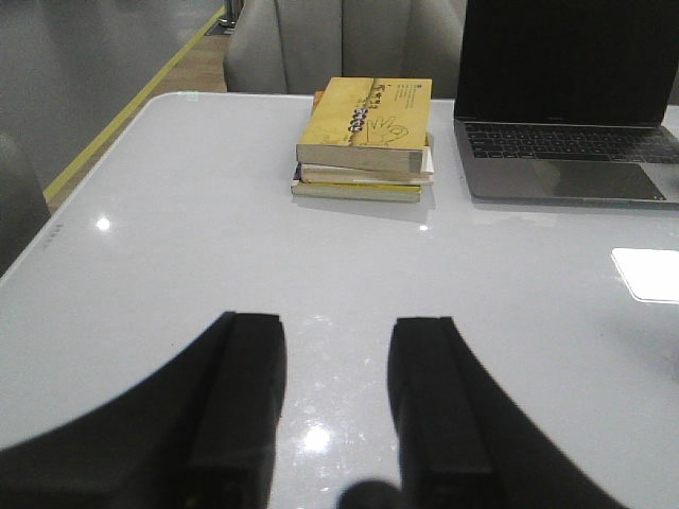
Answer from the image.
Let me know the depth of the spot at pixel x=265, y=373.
The camera is 93 millimetres from the spot at pixel x=265, y=373.
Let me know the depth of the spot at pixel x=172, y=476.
The camera is 70 millimetres from the spot at pixel x=172, y=476.
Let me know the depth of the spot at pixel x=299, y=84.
The camera is 1103 millimetres from the spot at pixel x=299, y=84.
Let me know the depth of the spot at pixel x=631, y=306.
The camera is 480 millimetres from the spot at pixel x=631, y=306.
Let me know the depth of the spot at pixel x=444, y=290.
The camera is 495 millimetres from the spot at pixel x=444, y=290.
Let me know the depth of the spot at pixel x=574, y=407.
The camera is 395 millimetres from the spot at pixel x=574, y=407.
